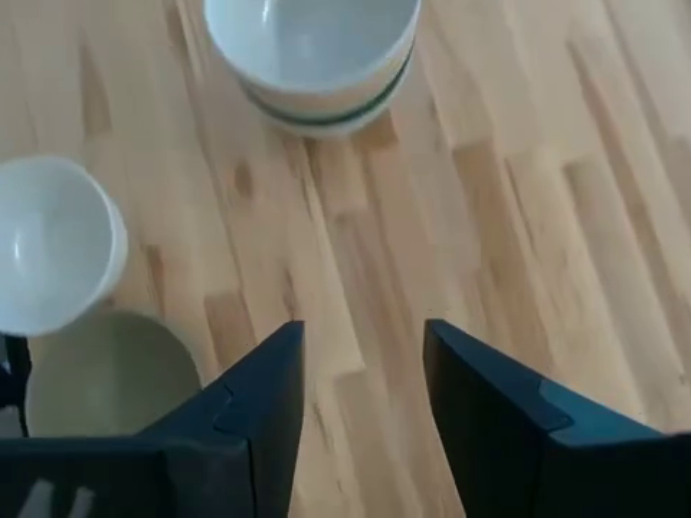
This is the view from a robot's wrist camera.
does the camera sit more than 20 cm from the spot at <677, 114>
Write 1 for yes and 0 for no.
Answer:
1
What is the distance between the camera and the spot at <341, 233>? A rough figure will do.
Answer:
Its depth is about 45 cm.
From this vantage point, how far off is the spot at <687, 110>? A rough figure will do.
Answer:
About 44 cm from the camera.
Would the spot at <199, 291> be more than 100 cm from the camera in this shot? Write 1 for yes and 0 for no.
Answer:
0
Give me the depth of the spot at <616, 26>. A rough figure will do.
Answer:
Somewhere near 46 cm.
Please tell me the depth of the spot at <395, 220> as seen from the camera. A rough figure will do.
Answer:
It's roughly 45 cm from the lens.
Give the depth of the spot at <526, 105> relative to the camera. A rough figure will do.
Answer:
45 cm, roughly.
